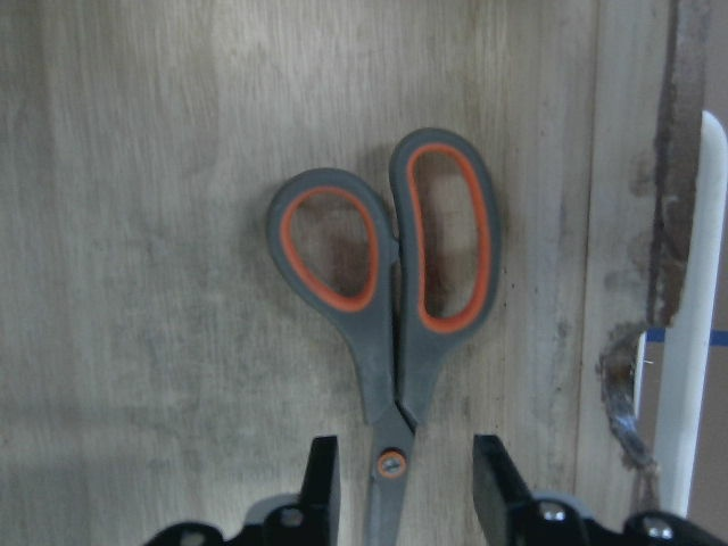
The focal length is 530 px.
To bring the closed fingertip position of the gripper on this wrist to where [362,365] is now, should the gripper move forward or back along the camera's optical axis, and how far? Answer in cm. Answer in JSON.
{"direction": "forward", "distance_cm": 3.2}

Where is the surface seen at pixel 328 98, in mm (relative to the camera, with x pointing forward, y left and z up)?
(178, 13, 59)

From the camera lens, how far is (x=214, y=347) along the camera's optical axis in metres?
0.187

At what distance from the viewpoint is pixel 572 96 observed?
158 mm

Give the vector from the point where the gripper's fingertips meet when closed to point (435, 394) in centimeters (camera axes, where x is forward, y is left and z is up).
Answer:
(4.7, -1.5, 1.1)

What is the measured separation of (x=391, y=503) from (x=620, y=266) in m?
0.128

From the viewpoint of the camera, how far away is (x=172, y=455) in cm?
19.3

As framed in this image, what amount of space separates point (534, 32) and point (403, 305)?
0.101 meters

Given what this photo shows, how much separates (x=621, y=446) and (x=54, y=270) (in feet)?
0.614

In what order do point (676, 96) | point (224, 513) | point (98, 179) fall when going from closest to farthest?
point (676, 96) → point (98, 179) → point (224, 513)

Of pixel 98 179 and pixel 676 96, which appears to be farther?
pixel 98 179

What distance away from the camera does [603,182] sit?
0.495 feet

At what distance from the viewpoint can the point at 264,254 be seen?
184mm

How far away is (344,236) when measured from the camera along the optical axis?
18.8 centimetres

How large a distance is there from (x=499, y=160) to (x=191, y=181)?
4.27 inches

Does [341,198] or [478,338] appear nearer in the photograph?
[341,198]

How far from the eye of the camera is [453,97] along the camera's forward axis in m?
0.185

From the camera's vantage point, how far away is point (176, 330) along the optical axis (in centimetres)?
18.4

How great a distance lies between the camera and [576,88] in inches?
6.16

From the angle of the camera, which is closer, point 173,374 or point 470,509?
point 173,374

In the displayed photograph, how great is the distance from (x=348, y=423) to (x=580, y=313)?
95 millimetres

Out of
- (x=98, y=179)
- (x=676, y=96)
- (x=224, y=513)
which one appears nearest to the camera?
(x=676, y=96)

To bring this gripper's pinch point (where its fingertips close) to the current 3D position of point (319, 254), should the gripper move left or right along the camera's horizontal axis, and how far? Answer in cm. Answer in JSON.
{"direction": "left", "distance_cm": 2.9}

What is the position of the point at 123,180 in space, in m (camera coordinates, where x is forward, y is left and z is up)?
(0.171, 0.079, 0.031)

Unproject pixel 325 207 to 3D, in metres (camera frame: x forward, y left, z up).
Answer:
(0.184, 0.014, 0.024)

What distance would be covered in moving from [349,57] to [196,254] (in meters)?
0.084

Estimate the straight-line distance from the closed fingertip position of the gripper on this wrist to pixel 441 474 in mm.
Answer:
62
